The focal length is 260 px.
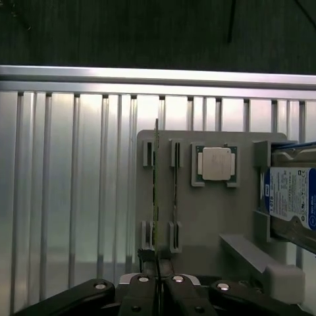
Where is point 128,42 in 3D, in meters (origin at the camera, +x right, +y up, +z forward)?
(-0.143, 0.549, 1.226)

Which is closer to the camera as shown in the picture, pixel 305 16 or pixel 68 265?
pixel 68 265

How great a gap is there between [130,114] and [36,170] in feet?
0.501

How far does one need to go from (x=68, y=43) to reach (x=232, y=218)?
3.846 feet

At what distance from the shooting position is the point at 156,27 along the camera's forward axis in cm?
124.3

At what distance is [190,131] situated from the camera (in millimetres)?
361

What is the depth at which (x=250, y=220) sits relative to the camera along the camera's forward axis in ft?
1.188

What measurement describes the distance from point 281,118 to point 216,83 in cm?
10.4

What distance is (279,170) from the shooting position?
311mm

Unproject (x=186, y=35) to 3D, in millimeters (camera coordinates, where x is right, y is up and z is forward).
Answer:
(133, 590, 1255)

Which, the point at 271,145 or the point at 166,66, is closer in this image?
the point at 271,145

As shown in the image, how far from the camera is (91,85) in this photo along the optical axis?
359 millimetres

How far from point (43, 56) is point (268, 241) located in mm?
1241

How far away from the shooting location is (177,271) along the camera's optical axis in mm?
351

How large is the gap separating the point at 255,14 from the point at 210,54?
0.307 metres

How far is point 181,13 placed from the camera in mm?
1260

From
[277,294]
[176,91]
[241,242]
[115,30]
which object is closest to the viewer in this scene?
[277,294]

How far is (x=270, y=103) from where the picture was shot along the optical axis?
14.85 inches

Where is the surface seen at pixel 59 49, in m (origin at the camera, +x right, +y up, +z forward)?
(-0.464, 0.512, 1.196)

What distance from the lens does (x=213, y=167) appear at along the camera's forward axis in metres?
0.347

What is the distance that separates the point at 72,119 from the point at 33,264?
0.207m

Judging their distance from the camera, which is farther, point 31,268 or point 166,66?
point 166,66

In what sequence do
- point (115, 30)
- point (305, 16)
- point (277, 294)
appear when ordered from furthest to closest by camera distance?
point (305, 16)
point (115, 30)
point (277, 294)
